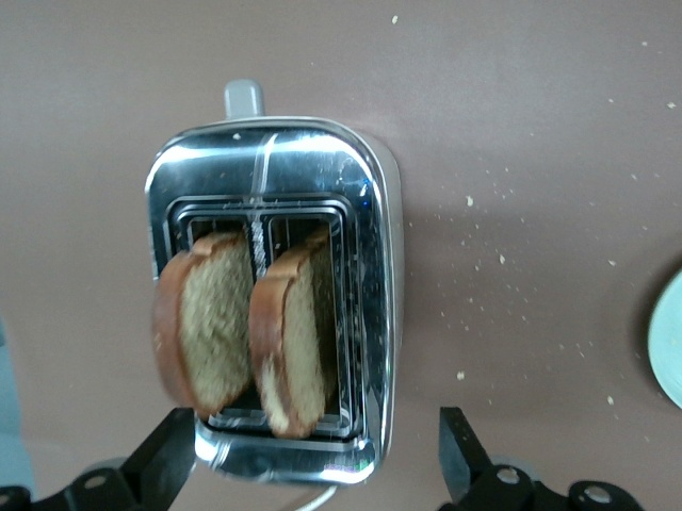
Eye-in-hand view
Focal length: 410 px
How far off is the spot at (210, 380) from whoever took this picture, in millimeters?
Depth: 245 mm.

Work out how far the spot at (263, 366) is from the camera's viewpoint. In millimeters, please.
The spot at (263, 366) sits about 214 mm away.

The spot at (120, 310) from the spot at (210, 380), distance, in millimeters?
They're about 310 mm apart.

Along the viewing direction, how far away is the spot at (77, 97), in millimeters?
About 432 mm.

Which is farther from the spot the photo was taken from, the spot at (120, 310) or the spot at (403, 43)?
It would be the spot at (120, 310).

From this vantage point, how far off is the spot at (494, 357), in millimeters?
I'd estimate 428 mm.

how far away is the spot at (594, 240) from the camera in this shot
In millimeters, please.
Maybe 383 mm.

